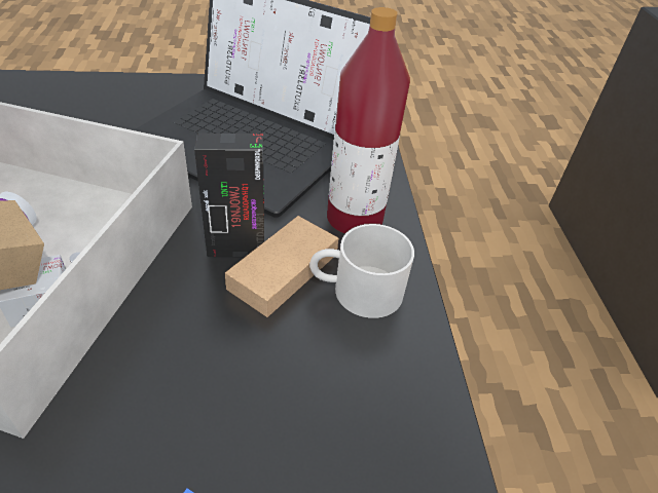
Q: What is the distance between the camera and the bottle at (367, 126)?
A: 67.6 centimeters
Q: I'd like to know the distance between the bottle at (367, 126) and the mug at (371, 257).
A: 17.8 centimeters
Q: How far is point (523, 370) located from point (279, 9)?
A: 119.0 centimeters
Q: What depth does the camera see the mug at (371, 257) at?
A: 74.1 centimeters
